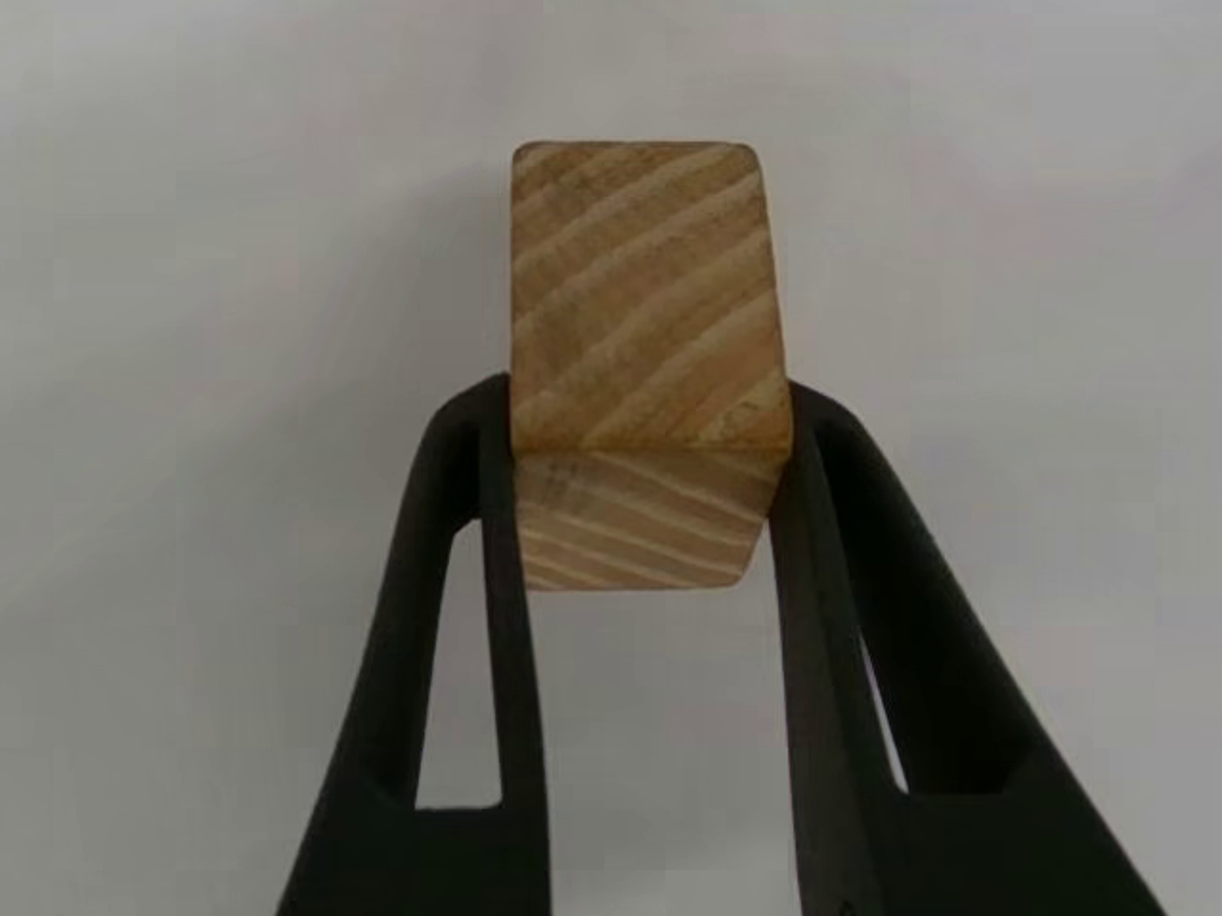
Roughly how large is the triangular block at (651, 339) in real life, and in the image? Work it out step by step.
Real span ≈ 4.8 cm
Opposite edges: (651, 142), (651, 589)
Span in pixels = 589 - 142 = 447 px
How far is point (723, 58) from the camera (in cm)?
15.5
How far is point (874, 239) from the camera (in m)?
0.16
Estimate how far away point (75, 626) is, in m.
0.18
